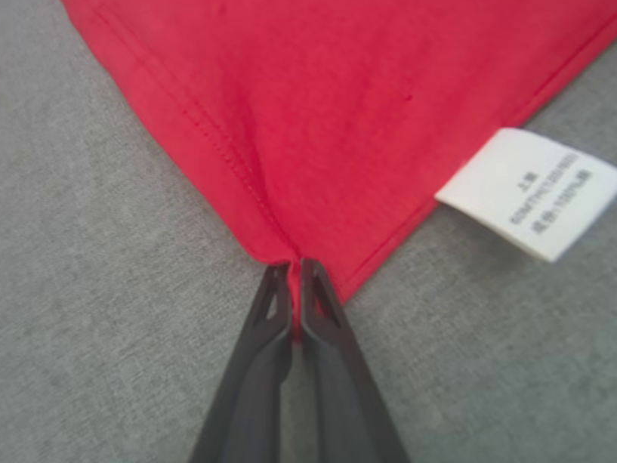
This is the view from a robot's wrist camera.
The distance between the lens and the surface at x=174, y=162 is 12.4 cm.
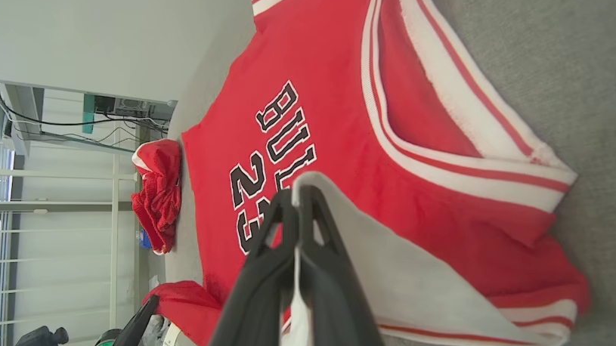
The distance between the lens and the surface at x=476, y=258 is 15.6 cm.
